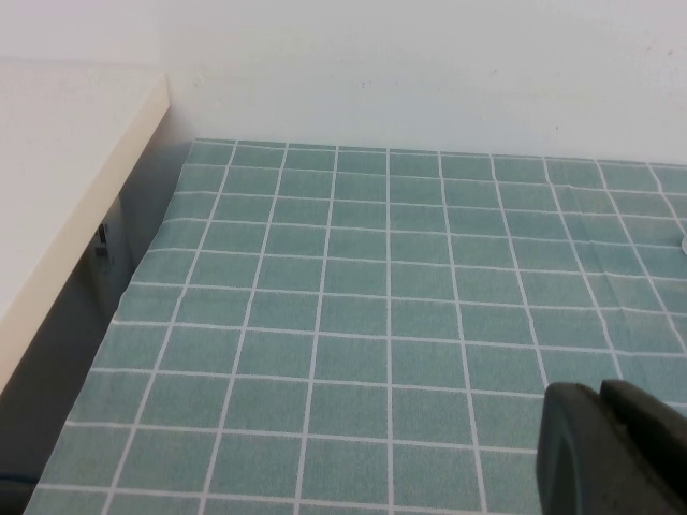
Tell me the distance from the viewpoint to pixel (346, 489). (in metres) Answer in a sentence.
It's roughly 0.341 m from the lens.

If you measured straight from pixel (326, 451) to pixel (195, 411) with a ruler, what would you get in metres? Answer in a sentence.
My estimate is 0.080 m.

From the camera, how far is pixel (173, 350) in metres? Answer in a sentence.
The depth is 0.412 m.

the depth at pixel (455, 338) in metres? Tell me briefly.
Close to 0.430 m.

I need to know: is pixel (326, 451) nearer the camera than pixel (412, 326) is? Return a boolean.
true

